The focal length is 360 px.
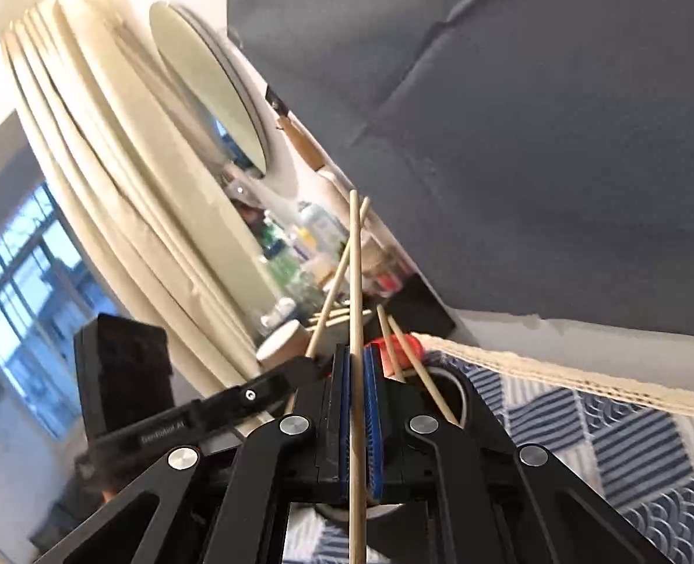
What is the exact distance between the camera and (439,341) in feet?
1.70

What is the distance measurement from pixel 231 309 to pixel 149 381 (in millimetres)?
891

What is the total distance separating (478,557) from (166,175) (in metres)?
1.24

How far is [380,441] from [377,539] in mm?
100

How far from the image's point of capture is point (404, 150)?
0.38 meters

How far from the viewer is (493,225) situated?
1.146 feet

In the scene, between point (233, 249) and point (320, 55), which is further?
point (233, 249)

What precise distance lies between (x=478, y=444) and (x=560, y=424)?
25.3 cm

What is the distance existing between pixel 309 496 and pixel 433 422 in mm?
34

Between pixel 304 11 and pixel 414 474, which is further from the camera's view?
pixel 304 11

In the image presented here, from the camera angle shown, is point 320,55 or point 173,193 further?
point 173,193

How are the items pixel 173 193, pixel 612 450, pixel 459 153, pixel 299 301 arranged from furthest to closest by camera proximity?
pixel 173 193 > pixel 299 301 > pixel 459 153 > pixel 612 450

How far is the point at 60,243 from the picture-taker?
2.21 metres

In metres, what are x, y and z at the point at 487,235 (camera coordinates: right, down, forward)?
(0.154, -0.051, 0.371)

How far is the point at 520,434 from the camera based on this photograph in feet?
0.94

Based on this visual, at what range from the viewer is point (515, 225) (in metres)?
0.32

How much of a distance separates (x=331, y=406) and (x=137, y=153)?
1250mm

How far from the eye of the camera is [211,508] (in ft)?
0.21

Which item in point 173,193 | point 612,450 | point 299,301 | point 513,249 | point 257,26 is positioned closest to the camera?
point 612,450

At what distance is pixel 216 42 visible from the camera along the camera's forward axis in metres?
0.55

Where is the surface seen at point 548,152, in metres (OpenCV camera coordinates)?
(0.151, -0.095, 0.226)

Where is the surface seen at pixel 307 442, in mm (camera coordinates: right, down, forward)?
(-9, 38, 78)

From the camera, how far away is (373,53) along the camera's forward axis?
0.29 metres
